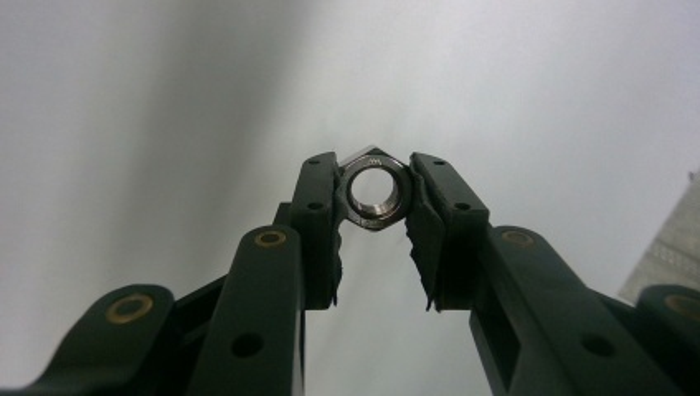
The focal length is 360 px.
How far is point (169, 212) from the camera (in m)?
0.144
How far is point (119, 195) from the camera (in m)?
0.141
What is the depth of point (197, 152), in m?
0.139
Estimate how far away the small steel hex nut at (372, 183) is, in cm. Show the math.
Physical size: about 2.1 cm
Endpoints: (357, 154), (392, 223)
Size in pixels = sqrt((392 - 357)^2 + (223 - 154)^2) = 77 px
Distance = focal length * physical size / size in pixels = 360 * 2.1 / 77 = 9.8 cm
